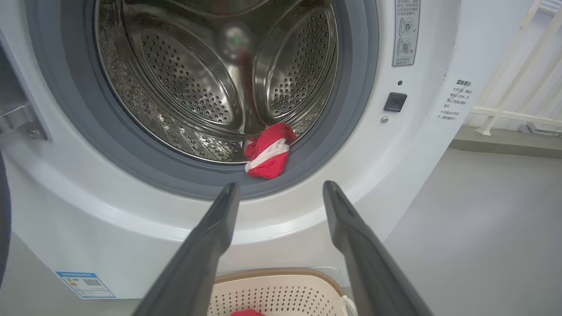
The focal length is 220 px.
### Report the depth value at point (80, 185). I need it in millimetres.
Somewhere near 256 millimetres.

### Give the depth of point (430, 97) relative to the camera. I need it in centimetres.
It's about 23.4 centimetres away.

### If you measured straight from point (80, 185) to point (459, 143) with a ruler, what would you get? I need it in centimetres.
They're about 158.4 centimetres apart.

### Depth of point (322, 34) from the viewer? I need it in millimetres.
480 millimetres.

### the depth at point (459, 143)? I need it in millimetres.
Around 1190 millimetres.

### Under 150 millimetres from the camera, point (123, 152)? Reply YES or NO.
NO

